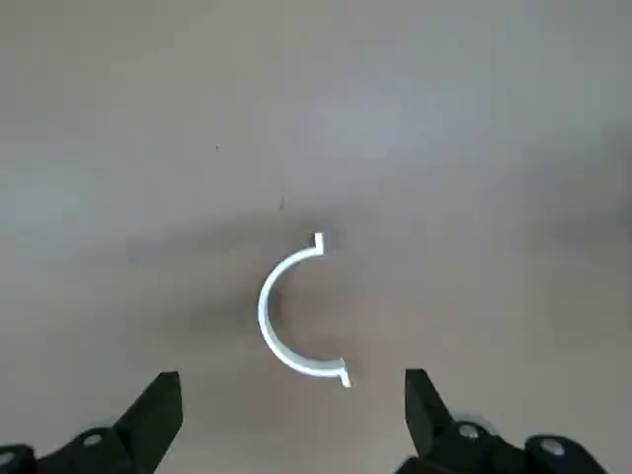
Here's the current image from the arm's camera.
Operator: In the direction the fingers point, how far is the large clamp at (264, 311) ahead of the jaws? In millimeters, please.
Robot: About 299 mm.
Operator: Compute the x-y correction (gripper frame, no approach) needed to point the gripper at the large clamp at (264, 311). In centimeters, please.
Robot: Left 5.7 cm / down 6.8 cm.
